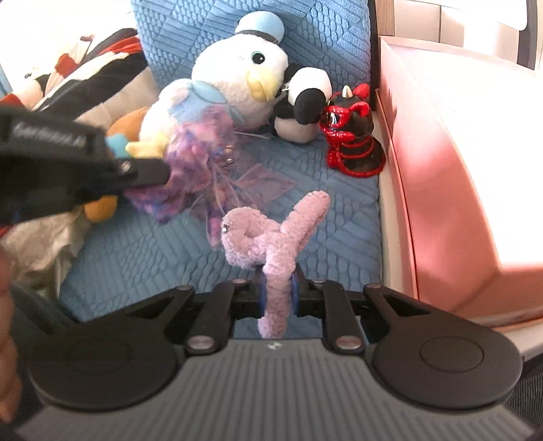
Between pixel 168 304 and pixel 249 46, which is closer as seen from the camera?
pixel 168 304

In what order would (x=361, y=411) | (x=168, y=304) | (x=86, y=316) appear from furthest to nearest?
(x=86, y=316) > (x=168, y=304) > (x=361, y=411)

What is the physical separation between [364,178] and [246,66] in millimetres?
185

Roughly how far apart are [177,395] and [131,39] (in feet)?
1.994

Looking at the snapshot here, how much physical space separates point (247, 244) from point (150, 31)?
1.142 ft

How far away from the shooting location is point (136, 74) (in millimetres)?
325

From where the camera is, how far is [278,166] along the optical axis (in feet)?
0.954

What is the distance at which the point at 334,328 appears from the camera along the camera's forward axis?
0.066m

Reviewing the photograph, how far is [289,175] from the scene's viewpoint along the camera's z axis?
10.91 inches

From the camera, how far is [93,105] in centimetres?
27.9

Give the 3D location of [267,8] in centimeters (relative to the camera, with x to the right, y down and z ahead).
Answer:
(-1.2, -26.5, 22.9)

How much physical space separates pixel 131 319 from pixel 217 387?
0.119 ft

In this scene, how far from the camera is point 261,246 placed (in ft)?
0.416

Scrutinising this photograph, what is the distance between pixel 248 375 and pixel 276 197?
21.7 centimetres

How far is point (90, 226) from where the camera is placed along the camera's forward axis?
0.279 meters

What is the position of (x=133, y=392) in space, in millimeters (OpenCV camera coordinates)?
(-30, 36, 37)

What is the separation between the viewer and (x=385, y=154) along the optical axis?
10.38 inches

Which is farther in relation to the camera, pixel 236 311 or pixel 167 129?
pixel 167 129

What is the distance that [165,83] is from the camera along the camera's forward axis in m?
0.319

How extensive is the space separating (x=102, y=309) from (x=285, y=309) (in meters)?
0.205

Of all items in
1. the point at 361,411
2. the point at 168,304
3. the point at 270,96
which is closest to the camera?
the point at 361,411

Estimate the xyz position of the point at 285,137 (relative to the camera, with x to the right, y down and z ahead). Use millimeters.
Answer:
(10, -106, 305)
